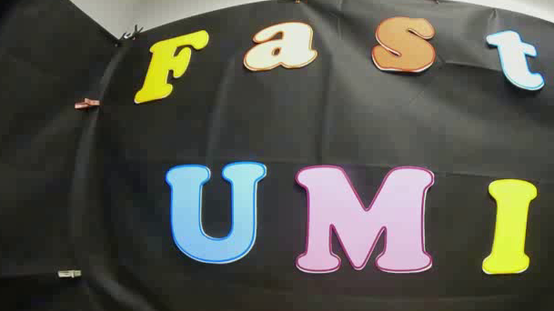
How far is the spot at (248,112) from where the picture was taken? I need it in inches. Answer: Depth: 35.5 in.
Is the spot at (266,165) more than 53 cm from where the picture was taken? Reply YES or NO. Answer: YES
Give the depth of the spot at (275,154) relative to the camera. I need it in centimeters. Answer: Roughly 83.7 cm.
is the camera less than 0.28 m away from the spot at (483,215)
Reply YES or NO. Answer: NO
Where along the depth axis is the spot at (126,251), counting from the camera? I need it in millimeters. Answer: The spot at (126,251) sits about 929 mm away.
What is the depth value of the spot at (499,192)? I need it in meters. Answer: Somewhere near 0.636 m.
